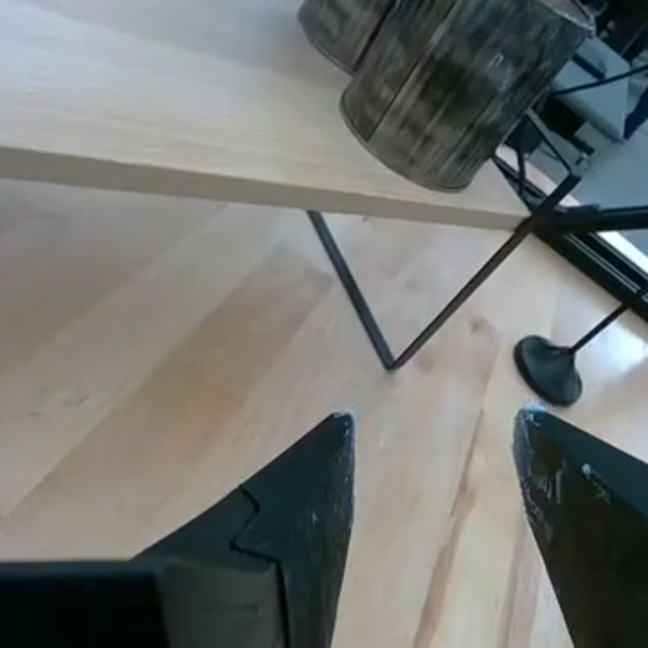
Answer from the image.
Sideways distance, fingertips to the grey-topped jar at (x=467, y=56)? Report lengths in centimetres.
Estimate: 2.4 centimetres to the right.
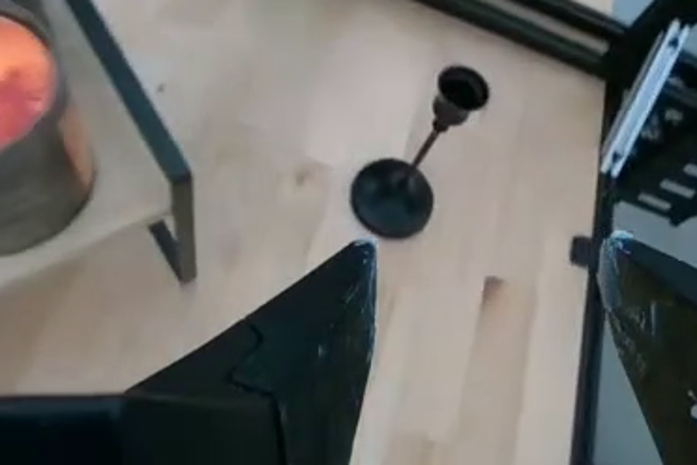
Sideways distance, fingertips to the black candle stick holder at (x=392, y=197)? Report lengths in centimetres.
Estimate: 4.0 centimetres to the left.
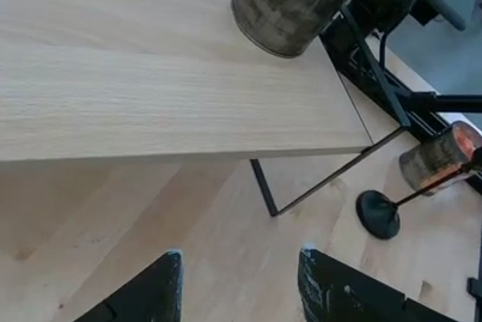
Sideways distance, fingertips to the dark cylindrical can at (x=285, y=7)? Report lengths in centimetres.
Estimate: 5.0 centimetres to the right.
